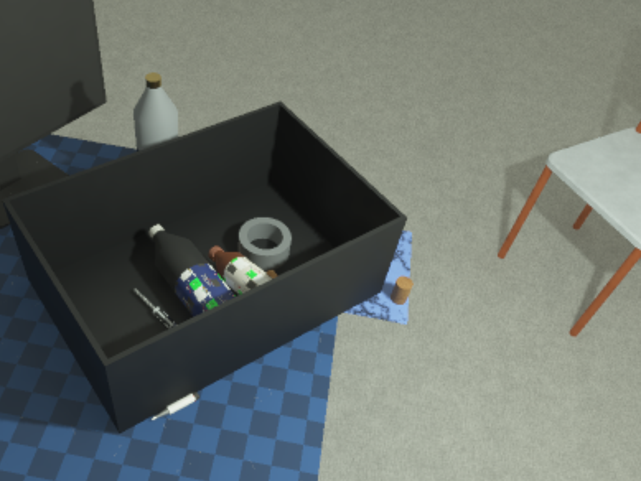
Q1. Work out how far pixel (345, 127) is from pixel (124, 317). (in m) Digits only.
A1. 1.82

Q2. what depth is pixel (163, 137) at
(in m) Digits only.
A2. 1.29

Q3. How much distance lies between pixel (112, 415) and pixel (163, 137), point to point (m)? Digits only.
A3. 0.56

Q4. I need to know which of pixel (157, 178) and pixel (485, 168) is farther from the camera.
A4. pixel (485, 168)

